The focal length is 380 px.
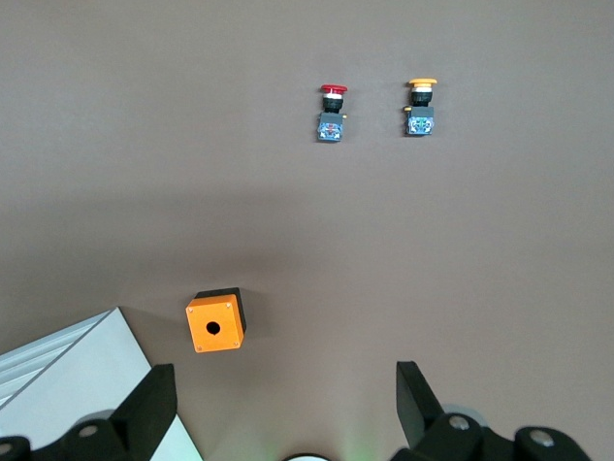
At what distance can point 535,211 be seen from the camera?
586 mm

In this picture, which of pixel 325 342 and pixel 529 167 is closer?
pixel 529 167

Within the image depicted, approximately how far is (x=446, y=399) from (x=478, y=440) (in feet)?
2.15

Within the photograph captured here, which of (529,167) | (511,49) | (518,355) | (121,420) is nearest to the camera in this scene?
(121,420)

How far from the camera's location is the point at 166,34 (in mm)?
543

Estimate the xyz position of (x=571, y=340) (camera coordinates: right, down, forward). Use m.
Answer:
(0.456, 0.189, 0.635)

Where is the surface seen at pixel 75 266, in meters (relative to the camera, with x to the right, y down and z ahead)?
(-0.389, 0.060, 0.628)

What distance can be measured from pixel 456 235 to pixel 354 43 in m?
0.33

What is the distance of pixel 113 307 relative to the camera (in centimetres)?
64.2

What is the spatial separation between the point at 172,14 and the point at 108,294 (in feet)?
1.49

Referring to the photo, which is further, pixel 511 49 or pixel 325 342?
pixel 325 342

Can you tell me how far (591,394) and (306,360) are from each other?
51.3cm

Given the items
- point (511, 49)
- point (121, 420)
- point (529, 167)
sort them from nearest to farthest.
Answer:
1. point (121, 420)
2. point (511, 49)
3. point (529, 167)

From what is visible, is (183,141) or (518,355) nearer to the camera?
(183,141)

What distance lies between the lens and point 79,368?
19.75 inches

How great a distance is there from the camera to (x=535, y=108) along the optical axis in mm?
551

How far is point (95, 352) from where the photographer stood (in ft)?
1.78

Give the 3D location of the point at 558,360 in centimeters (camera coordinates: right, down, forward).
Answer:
(43.9, 22.7, 64.4)

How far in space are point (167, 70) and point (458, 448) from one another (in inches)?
23.55

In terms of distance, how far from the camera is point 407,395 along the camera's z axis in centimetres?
13.1

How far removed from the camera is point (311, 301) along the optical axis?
631 millimetres

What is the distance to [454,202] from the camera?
587 mm

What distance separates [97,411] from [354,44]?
24.54 inches
